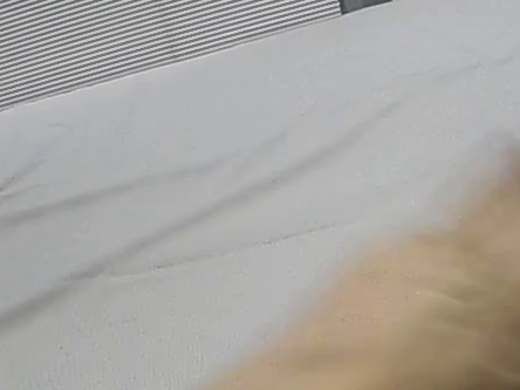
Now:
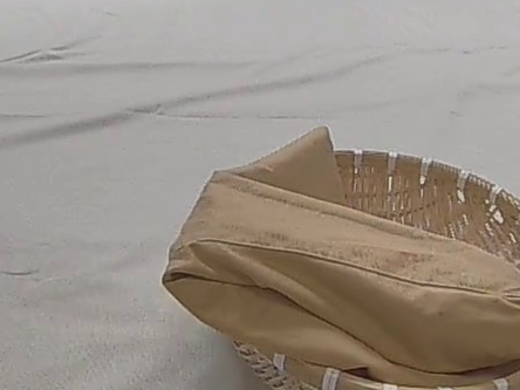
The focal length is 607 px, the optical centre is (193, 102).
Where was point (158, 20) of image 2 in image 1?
[114, 121]
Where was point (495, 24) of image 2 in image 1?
out of view
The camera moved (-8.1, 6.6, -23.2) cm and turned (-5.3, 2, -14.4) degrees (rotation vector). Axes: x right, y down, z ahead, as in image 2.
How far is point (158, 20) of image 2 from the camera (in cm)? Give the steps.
In image 1: (114, 121)
Lens distortion: small
With the camera's turn undone = (114, 121) rotated by (5.3, -2, 14.4) degrees = (97, 42)
Shift in x = 97 − 158 = -61 px
Pixels from centre = 97 − 193 = -96 px
Depth = (focal length × move right − pixels from centre × move ahead) ÷ shift = (607 × (-8.1) − (-96) × (-23.2)) ÷ (-61) = (-4916.7 − 2227.2) ÷ (-61) = -7143.9 ÷ (-61) = 117.1 cm
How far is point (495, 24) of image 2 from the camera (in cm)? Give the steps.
In image 1: out of view, so can't triangulate
Depth ≈ 113.6 cm
